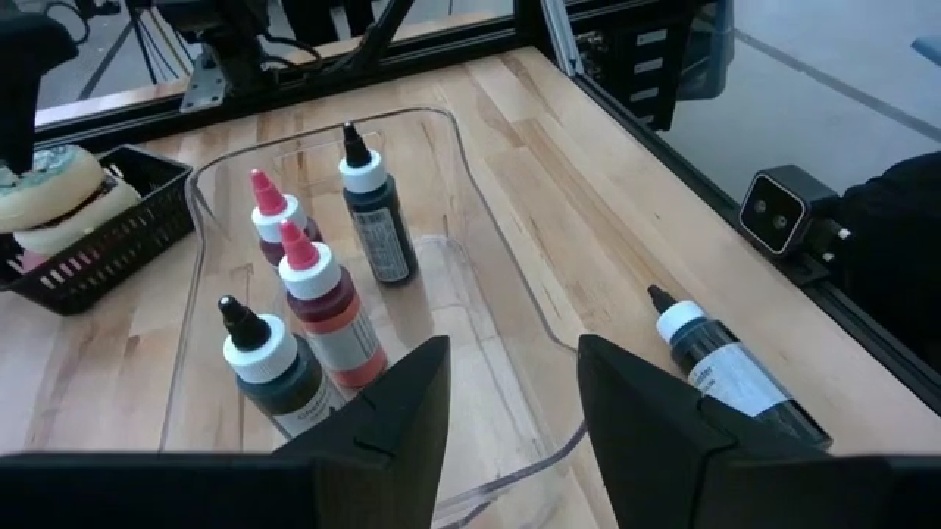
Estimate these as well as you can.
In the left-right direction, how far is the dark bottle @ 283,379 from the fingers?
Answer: Left by 9.5 cm.
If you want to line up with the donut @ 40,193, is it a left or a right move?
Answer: Left.
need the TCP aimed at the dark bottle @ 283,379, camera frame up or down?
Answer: Down.
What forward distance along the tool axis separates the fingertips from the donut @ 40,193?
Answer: Around 23.0 cm.
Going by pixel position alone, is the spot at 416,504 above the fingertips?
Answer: No.
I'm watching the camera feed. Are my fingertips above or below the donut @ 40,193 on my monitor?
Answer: Below.
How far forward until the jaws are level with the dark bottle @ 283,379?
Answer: Around 8.4 cm.
